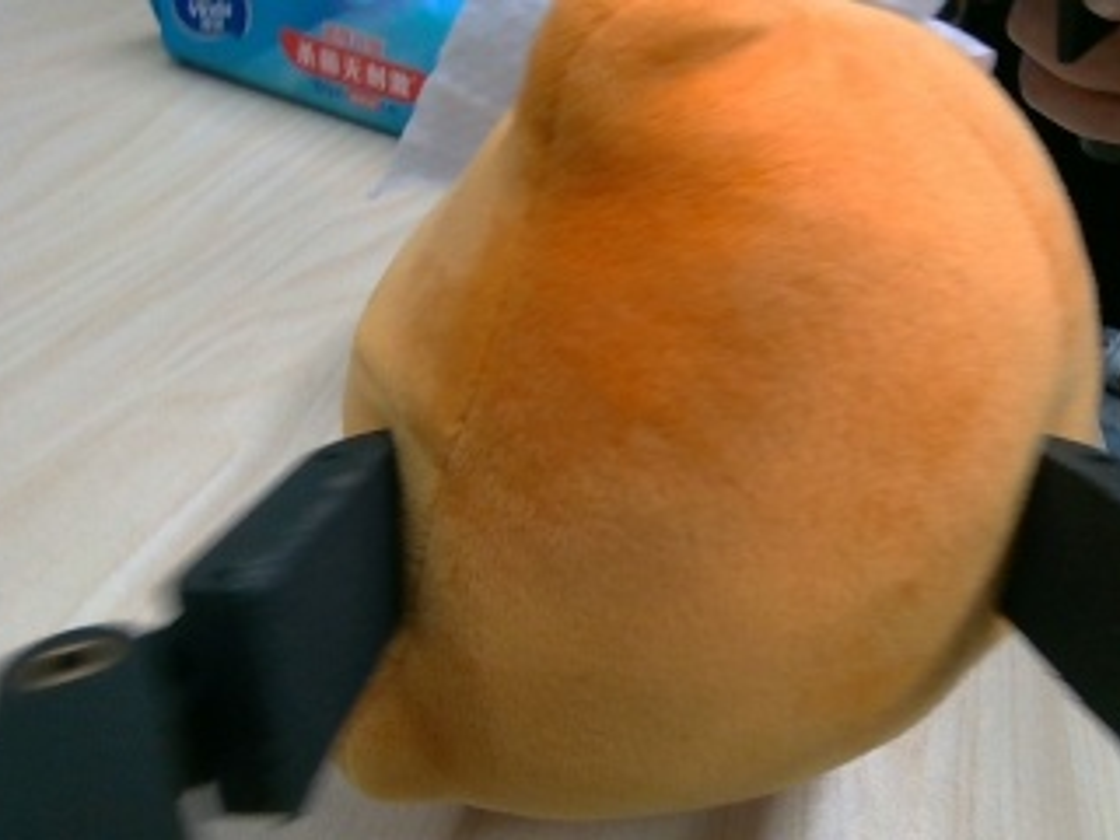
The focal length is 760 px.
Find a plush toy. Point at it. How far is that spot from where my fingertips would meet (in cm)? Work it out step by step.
Where the fingertips would meet: at (697, 470), depth ≈ 11.4 cm
Plush toy: at (722, 365), depth ≈ 7.3 cm
Ahead = object depth − fingertip depth = 7.3 − 11.4 = -4.1 cm
Right of the fingertips ≈ -0.1 cm
Down from the fingertips ≈ -1.3 cm
Distance = √(ahead² + right² + down²) = √((-4.1)² + (-0.1)² + (-1.3)²) = 4.3 cm
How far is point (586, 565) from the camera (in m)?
0.076
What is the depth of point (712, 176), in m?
0.073
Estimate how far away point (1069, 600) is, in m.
0.081
